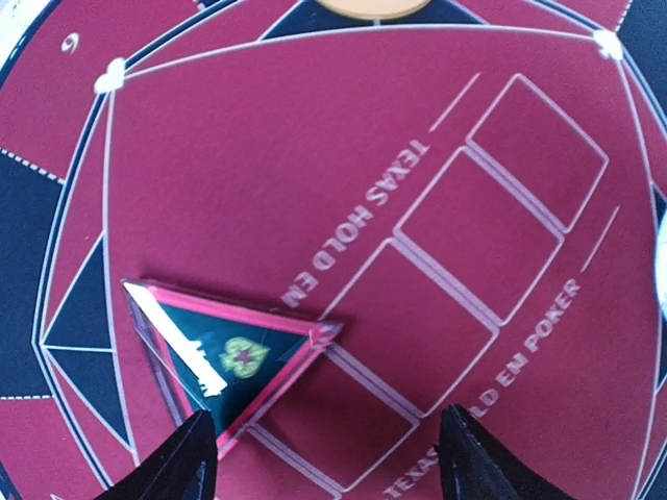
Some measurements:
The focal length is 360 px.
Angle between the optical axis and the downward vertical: 4 degrees
